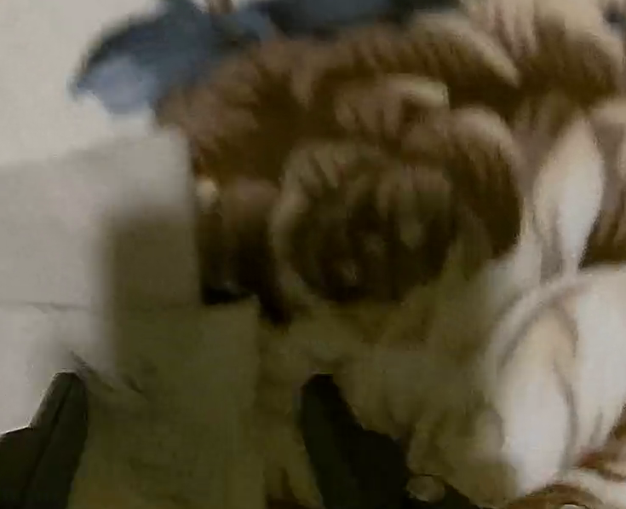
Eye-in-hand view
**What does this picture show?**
A gripper's two dark jaws reach over a brown and cream patterned fabric, with flat pale grey or beige material on the left and something blue at the top.

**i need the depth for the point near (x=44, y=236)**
From the lens, the point near (x=44, y=236) is about 140 millimeters away.

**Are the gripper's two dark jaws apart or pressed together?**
The two dark jaws are apart, with a wide gap between them.

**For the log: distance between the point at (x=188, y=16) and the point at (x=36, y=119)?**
Measured point to point, the point at (x=188, y=16) and the point at (x=36, y=119) are 59 millimeters apart.

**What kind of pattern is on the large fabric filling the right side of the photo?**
It has a large floral pattern in brown and cream.

